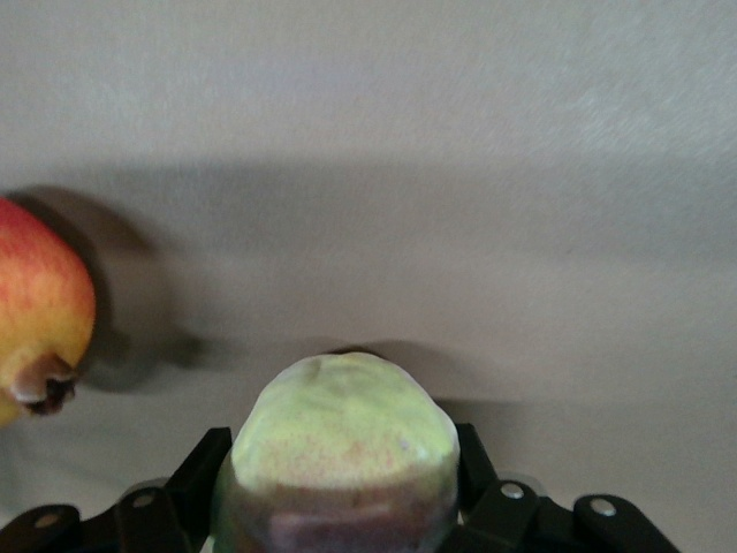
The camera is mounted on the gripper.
Where along the depth axis is the peach near [336, 442], counting from the camera, in centimetres?
Answer:
10.7 cm
Which one is closer to the lens, the spot at pixel [586, 157] or the spot at pixel [144, 478], in this image?
Answer:
The spot at pixel [586, 157]
What is the true 3D distance from the peach near [336, 442] to the spot at pixel [167, 44], in centimetres?
Answer:
12.9 cm
How far is the spot at pixel [706, 477] from the spot at pixel [516, 297], in centimetres?
Answer:
9.2 cm
